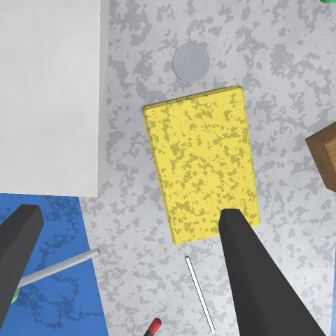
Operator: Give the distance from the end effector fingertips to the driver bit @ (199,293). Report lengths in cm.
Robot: 15.3 centimetres
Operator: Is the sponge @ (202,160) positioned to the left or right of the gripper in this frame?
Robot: right
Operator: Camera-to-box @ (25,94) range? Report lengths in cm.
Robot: 14.0 centimetres
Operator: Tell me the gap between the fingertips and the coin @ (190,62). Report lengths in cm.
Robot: 12.0 centimetres
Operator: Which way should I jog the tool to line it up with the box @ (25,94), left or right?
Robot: left
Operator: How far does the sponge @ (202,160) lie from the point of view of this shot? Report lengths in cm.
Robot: 16.4 centimetres
